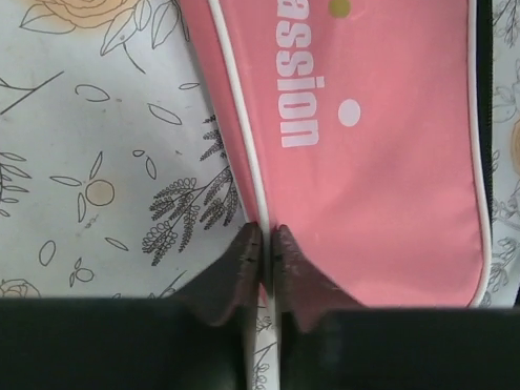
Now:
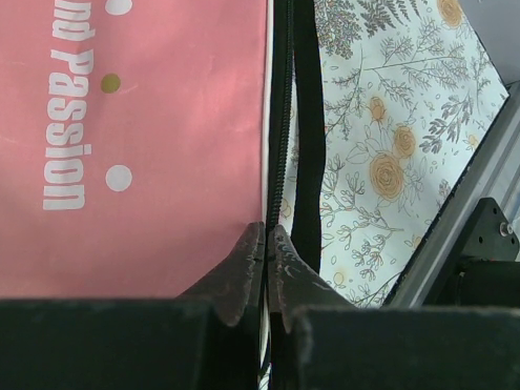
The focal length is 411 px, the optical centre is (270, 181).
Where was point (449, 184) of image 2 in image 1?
out of view
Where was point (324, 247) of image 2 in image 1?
hidden
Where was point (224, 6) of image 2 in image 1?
out of view
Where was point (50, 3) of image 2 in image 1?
out of view
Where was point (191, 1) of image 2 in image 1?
out of view
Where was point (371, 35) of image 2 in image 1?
out of view
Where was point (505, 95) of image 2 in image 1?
out of view
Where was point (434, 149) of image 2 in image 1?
out of view
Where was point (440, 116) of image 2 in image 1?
out of view
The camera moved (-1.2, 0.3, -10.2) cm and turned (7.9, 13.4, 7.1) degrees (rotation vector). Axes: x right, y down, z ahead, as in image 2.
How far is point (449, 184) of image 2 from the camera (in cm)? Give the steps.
Match in image 1: out of view, so can't triangulate
Depth by eye ≈ 37.9 cm
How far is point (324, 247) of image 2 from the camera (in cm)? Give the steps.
Match in image 1: hidden, so can't triangulate
Depth by eye ≈ 28.9 cm
